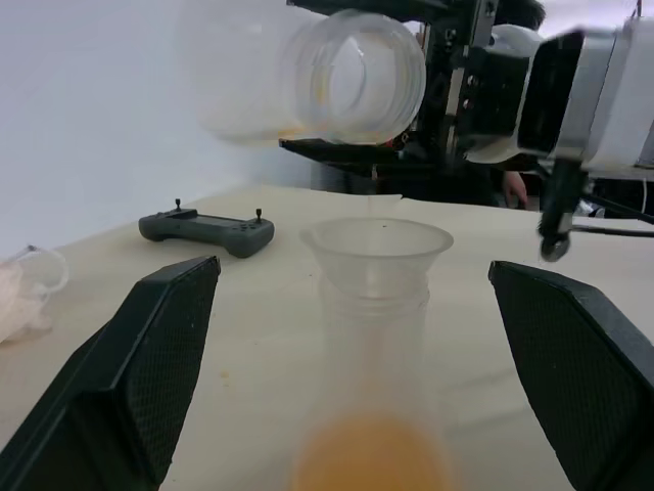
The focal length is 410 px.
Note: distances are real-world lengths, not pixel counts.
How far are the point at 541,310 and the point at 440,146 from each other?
0.389 feet

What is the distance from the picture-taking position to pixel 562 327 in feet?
0.239

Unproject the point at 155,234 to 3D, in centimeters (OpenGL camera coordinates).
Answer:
(-26.6, 1.9, -62.7)

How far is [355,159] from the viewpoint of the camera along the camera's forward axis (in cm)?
18.9

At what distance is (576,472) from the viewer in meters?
0.068

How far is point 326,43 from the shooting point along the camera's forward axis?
15.4 cm

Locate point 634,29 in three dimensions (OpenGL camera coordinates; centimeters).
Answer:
(10.0, 7.1, -12.9)

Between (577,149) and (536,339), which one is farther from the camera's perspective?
(577,149)

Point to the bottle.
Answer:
(373, 400)

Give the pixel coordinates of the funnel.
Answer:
[377,244]

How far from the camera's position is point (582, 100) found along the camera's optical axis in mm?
144

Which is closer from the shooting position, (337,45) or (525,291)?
(525,291)

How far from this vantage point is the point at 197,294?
84 mm

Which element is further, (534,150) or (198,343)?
(534,150)

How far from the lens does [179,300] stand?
7.4cm

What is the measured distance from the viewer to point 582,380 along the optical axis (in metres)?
0.067

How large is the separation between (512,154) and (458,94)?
3.8cm
